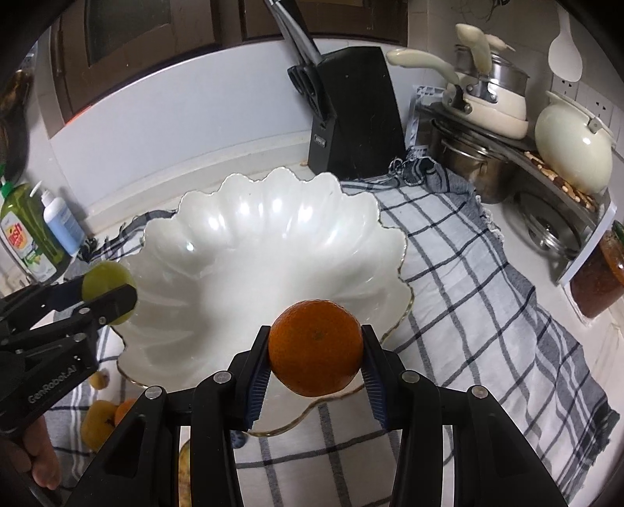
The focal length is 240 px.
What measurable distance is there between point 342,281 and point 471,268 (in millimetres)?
167

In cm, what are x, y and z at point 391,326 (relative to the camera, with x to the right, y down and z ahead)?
(5.2, 4.0, 15.6)

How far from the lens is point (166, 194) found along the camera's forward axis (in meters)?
0.381

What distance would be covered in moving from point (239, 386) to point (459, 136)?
1.452ft

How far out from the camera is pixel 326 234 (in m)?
0.277

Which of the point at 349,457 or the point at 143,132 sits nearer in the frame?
the point at 349,457

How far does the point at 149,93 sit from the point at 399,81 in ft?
1.421

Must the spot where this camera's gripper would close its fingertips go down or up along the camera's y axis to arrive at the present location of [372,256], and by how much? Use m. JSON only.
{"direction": "up", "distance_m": 0.048}

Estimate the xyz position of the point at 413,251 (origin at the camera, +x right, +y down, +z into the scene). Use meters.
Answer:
(0.123, -0.021, 0.282)

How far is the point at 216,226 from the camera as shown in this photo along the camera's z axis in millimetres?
287

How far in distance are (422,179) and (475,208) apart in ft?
0.339

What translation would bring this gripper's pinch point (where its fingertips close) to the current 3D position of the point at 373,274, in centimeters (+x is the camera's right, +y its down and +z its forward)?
(5.3, -3.1, 9.1)

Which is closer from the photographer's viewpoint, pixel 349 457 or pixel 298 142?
pixel 349 457

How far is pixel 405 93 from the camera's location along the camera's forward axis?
0.337m

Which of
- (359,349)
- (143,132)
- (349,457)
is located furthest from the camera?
(143,132)

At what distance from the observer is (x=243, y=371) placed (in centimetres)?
7.7

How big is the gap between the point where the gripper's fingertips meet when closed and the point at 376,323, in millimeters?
67

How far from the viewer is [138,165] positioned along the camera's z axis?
328mm

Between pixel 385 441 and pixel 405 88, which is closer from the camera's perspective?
pixel 385 441

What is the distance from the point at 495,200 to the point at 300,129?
0.396 m

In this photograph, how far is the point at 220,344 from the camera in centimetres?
20.9

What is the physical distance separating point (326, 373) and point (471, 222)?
0.336 m

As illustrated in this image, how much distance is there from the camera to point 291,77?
0.284m

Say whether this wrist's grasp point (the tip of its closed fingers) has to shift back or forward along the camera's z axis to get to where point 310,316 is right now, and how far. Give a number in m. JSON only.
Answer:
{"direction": "back", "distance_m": 0.029}

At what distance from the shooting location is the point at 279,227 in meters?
0.291

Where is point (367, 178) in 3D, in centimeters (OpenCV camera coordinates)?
(9.1, -15.5, 38.9)

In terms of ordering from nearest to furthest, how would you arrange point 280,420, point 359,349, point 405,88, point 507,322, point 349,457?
1. point 359,349
2. point 280,420
3. point 349,457
4. point 507,322
5. point 405,88
